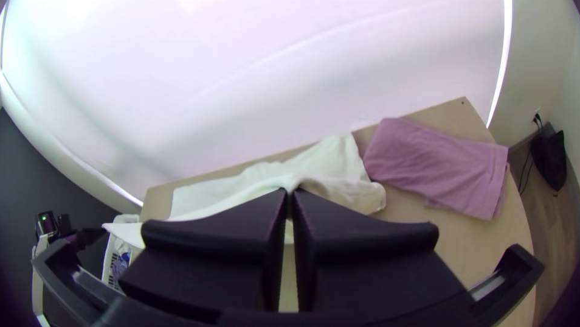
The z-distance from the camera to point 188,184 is 66cm.
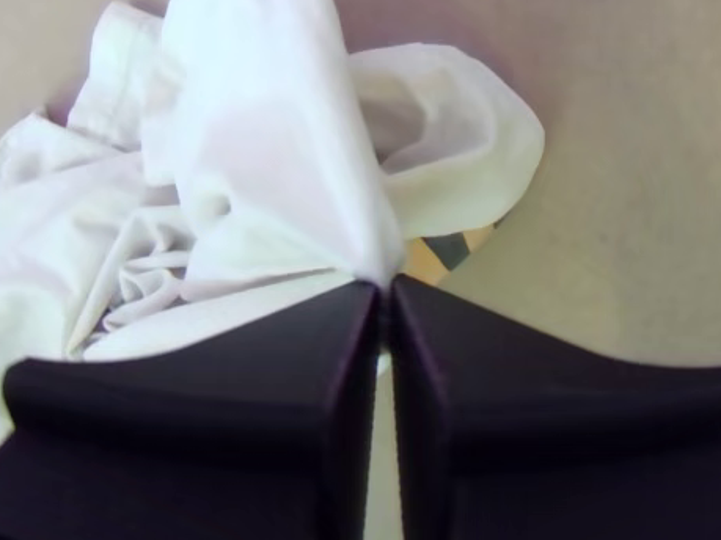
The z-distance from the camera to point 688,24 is 21cm.
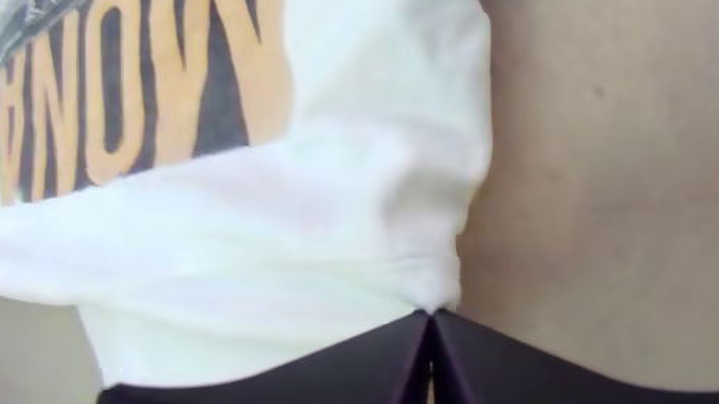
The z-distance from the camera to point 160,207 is 19cm.
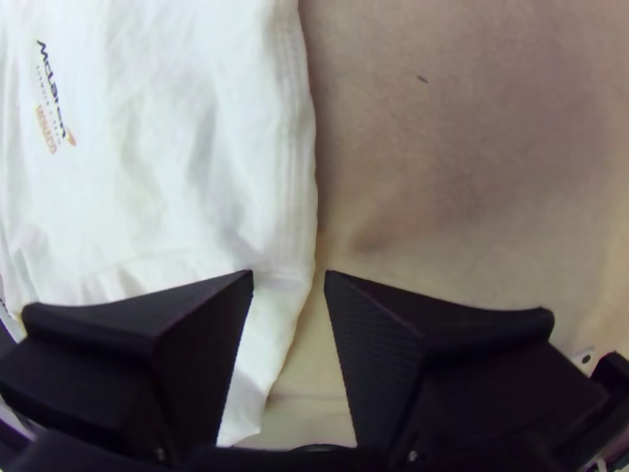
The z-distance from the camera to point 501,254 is 11cm.
